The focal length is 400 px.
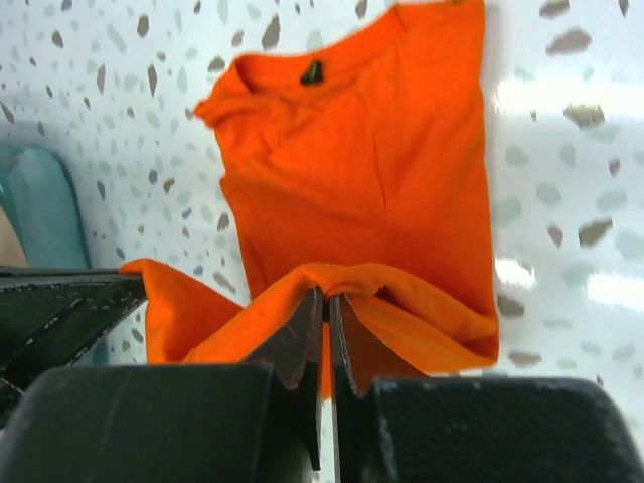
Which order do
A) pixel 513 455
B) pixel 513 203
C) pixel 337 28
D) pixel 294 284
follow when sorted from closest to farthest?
1. pixel 513 455
2. pixel 294 284
3. pixel 513 203
4. pixel 337 28

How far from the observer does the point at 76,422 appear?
0.101 feet

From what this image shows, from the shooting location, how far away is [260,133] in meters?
0.303

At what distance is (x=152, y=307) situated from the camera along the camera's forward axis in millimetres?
210

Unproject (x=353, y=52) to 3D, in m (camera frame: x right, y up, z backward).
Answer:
(0.016, 0.131, -0.264)

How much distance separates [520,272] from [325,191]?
0.144 meters

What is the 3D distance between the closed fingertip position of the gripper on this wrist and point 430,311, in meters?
0.089

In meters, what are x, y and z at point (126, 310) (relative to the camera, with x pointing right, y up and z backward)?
(-0.116, -0.036, -0.223)

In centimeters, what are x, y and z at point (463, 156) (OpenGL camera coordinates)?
(8.2, 5.7, -24.4)

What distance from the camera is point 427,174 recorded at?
0.254 m

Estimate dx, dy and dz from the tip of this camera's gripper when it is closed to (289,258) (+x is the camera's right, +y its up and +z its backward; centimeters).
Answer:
(-3.2, 1.0, -17.4)

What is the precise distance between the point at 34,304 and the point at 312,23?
0.245m

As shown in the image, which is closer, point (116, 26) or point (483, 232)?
point (483, 232)

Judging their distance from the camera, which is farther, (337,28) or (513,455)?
(337,28)

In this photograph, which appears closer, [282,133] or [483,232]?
[483,232]

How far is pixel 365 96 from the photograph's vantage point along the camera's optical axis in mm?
258

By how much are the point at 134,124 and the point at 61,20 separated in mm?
134

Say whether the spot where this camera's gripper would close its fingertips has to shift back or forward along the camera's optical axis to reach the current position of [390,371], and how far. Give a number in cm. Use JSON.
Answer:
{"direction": "back", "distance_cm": 11.6}

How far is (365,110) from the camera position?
0.261m

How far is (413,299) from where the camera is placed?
0.199 meters

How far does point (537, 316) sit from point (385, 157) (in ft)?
0.476

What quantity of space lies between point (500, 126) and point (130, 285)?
0.238 metres

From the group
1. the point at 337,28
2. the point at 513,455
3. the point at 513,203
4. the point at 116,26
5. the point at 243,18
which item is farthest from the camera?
the point at 116,26

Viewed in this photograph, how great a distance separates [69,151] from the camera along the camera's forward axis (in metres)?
0.443

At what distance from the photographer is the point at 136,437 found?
0.099ft

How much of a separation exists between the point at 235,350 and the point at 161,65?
0.313m

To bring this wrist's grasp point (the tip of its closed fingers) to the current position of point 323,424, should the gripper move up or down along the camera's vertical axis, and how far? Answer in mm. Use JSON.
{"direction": "down", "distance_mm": 25}
